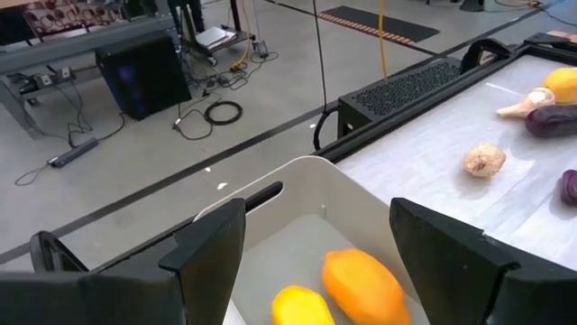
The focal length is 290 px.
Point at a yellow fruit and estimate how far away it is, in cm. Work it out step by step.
Pixel: (299, 308)
Edge pixels: (271, 305), (326, 305)
Span in the image = 326 - 271 = 55 px
True span ≈ 4.4 cm
Depth = focal length · true span / span in the image = 290 · 4.4 / 55 = 23.2 cm
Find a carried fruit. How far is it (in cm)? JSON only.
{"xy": [560, 81], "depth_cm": 44.7}
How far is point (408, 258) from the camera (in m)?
0.093
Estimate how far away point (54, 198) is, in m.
1.654
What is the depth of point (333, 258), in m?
0.247
